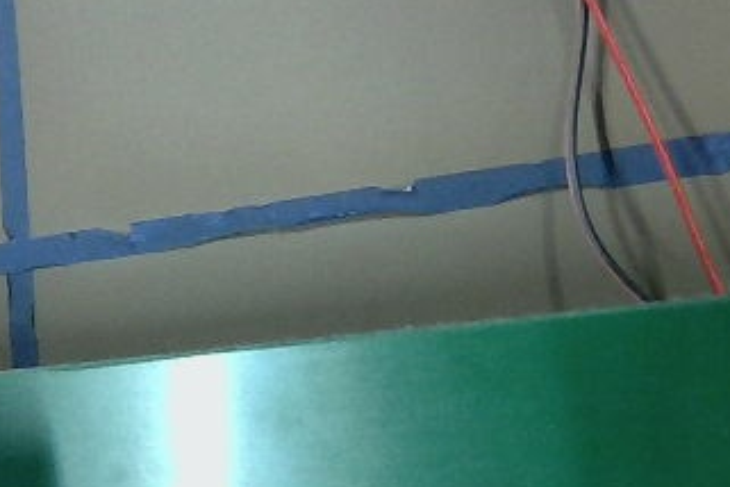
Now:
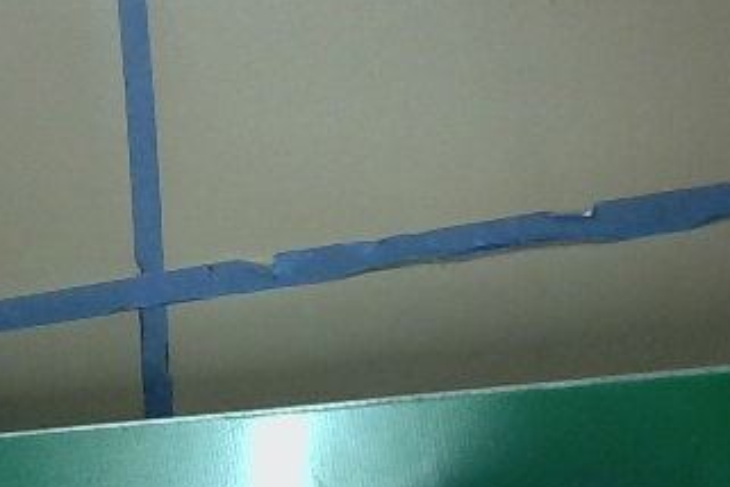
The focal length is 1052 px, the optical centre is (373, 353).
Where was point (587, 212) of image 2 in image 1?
[408, 188]
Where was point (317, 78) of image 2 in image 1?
[169, 60]
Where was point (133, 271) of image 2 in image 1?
[1, 238]
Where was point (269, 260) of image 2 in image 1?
[126, 229]
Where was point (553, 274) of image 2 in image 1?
[378, 243]
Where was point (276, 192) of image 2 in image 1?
[132, 165]
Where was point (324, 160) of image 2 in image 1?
[175, 136]
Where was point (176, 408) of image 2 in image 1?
[41, 367]
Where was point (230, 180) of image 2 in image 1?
[91, 154]
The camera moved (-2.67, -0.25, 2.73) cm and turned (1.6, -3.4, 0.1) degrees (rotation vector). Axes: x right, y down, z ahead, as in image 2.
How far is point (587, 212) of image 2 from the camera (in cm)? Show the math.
In image 1: (408, 188)
Lens distortion: small
Without the rotation = (408, 188) rotated by (-1.6, 3.4, -0.1) degrees = (470, 217)
Disparity in x = 470 − 587 = -117 px
Pixels from centre = 470 − 373 = 97 px
Depth = (focal length × move right − pixels from centre × move ahead) ÷ disparity = (1052 × (-2.67) − 97 × 2.73) ÷ (-117) = (-2808.84 − 264.81) ÷ (-117) = -3073.65 ÷ (-117) = 26.3 cm
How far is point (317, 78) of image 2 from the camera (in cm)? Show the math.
In image 1: (169, 60)
Lens distortion: small
Without the rotation = (169, 60) rotated by (-1.6, 3.4, -0.1) degrees = (234, 94)
Disparity in x = 234 − 317 = -83 px
Pixels from centre = 234 − 373 = -139 px
Depth = (focal length × move right − pixels from centre × move ahead) ÷ disparity = (1052 × (-2.67) − (-139) × 2.73) ÷ (-83) = (-2808.84 − (-379.47)) ÷ (-83) = -2429.37 ÷ (-83) = 29.3 cm
